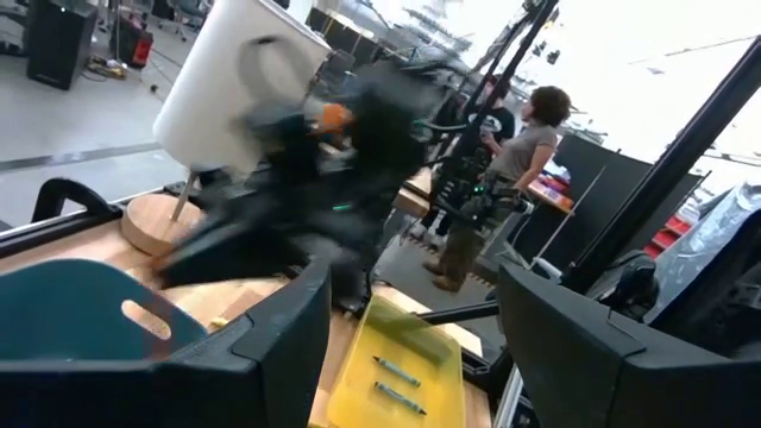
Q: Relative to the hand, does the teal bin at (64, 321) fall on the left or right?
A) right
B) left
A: B
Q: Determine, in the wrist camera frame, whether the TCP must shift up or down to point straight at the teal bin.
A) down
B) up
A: A
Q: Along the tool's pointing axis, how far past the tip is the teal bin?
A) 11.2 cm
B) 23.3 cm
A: B
